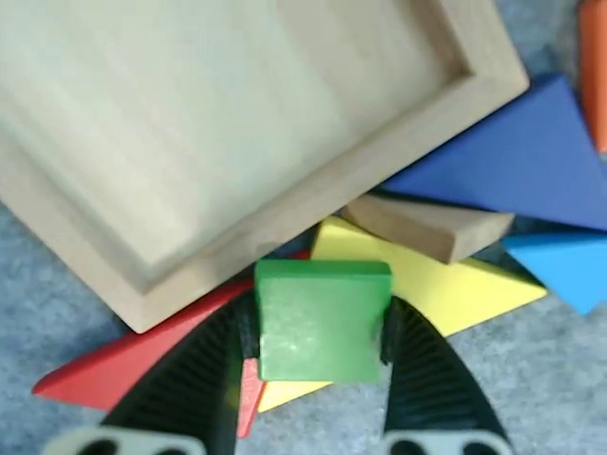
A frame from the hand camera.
**Question:** Width across the green square at pixel <323, 303>, please. [cm]
**Answer:** 3.2

**Question:** What depth would a depth sensor at the camera report for the red triangle at pixel <115, 370>, in cm?
**Answer:** 12.8

**Question:** How far off is the wooden tray at pixel <313, 213> from whoever took this picture, in cm?
**Answer:** 10.9

**Question:** Compute the norm of the vector from the dark blue triangle at pixel <511, 161> to the red triangle at pixel <115, 370>. [cm]
**Answer:** 12.3

